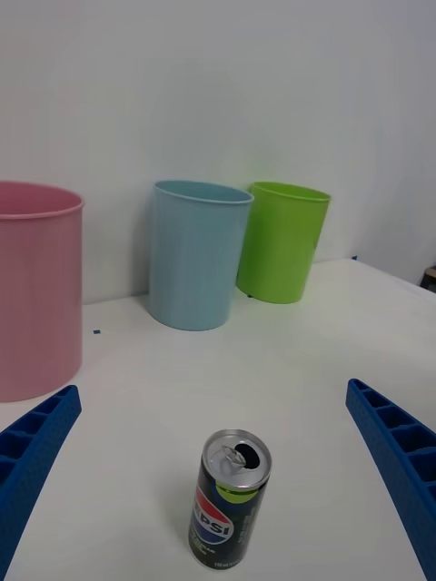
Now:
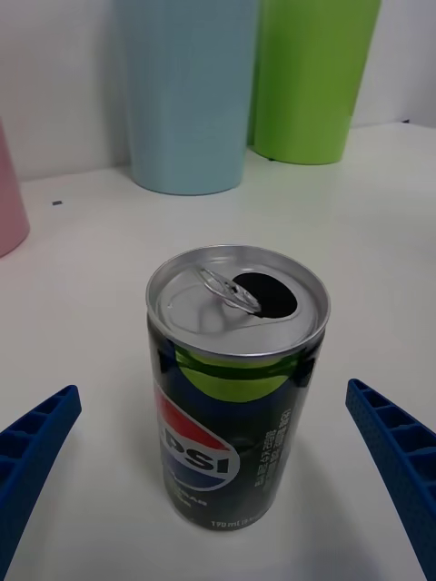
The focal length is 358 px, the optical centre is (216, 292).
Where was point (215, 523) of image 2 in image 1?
[216, 564]
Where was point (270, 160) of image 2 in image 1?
[249, 296]
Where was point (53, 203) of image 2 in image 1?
[94, 332]
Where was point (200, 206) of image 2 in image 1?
[199, 341]
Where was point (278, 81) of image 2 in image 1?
[258, 246]
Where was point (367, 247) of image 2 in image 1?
[311, 385]
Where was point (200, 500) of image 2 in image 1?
[211, 550]
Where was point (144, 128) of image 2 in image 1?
[165, 284]
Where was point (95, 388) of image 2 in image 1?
[144, 485]
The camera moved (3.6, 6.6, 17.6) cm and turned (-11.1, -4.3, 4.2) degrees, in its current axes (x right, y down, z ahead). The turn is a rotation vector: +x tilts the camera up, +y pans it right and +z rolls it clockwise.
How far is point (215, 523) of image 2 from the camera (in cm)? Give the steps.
Same point in image 1: (216, 564)
Lens distortion: small
With the camera's turn undone = (216, 564) rotated by (11.1, 4.3, -4.2) degrees = (257, 467)
Shift in y = 467 - 523 = -56 px
Pixels from centre = 467 - 292 = 175 px
Depth = (focal length * move down - pixels from centre * move ahead) / shift = (358 * 6.6 - 175 * 17.6) / (-56) = (2362.8 - 3080) / (-56) = -717.2 / (-56) = 12.8 cm
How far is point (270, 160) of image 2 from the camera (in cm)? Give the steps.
Same point in image 1: (249, 296)
Lens distortion: small
With the camera's turn undone = (249, 296) rotated by (11.1, 4.3, -4.2) degrees = (275, 222)
Shift in y = 222 - 160 = 62 px
Pixels from centre = 222 - 292 = -70 px
Depth = (focal length * move down - pixels from centre * move ahead) / shift = (358 * 6.6 - (-70) * 17.6) / 62 = (2362.8 - (-1232)) / 62 = 3594.8 / 62 = 58.0 cm
